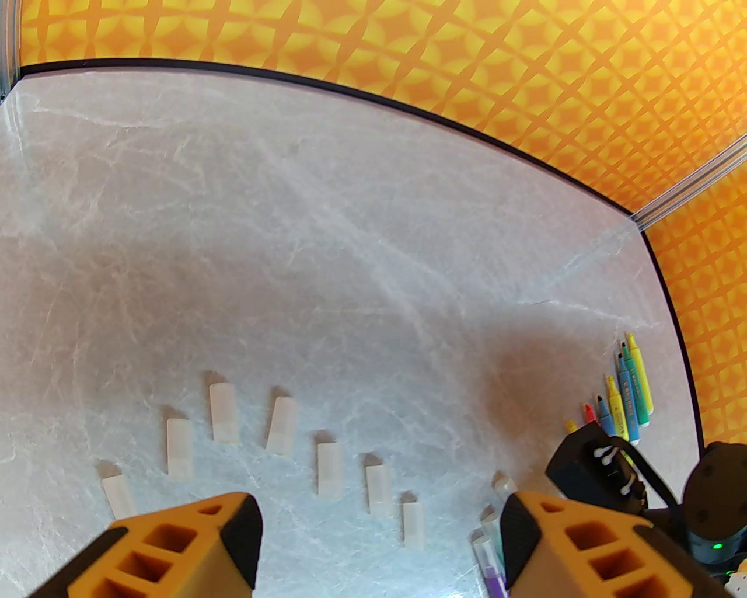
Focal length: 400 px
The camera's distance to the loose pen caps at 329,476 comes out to 234 millimeters.
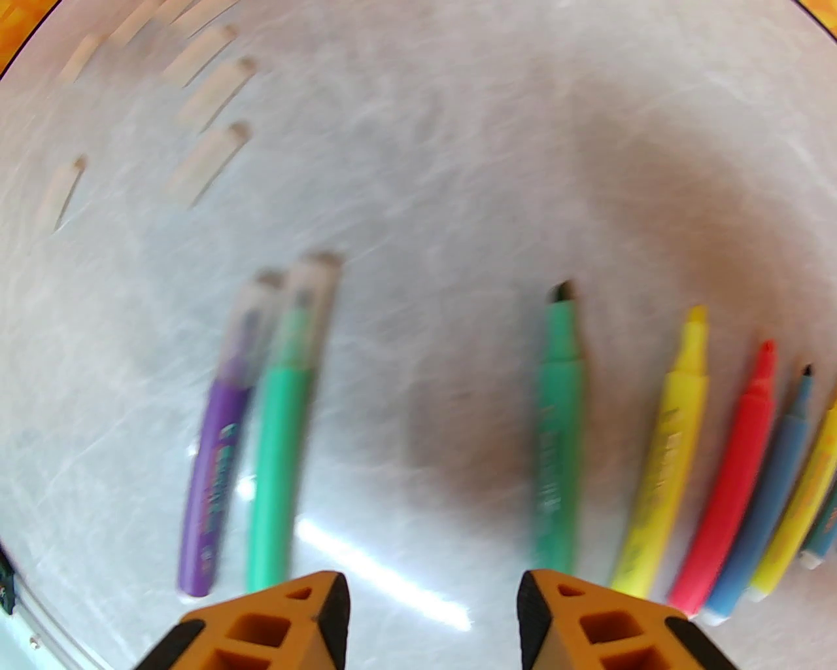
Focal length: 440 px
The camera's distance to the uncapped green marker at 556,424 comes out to 139 millimeters.
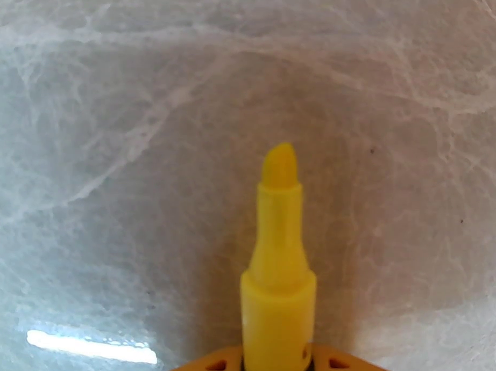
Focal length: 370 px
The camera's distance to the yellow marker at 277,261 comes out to 67 millimeters.
